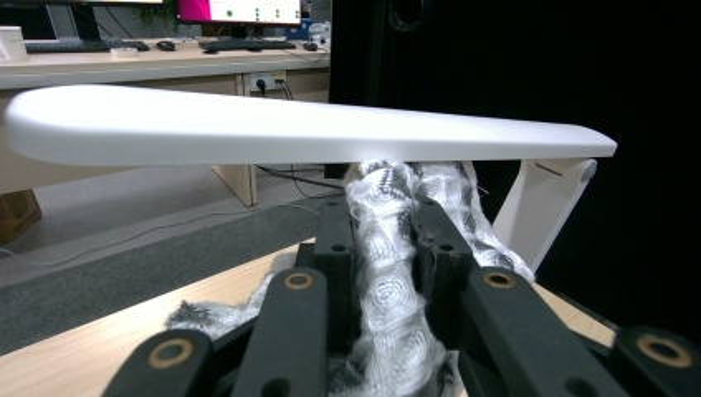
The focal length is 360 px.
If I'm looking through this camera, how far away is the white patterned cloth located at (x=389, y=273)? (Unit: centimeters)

8.5

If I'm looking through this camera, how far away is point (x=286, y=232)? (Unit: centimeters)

166.5

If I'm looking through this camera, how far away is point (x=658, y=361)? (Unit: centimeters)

5.3

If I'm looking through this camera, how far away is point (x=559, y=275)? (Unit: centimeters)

108.1

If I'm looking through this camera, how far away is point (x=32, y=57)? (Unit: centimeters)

119.1

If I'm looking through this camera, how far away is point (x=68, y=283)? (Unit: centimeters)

131.1

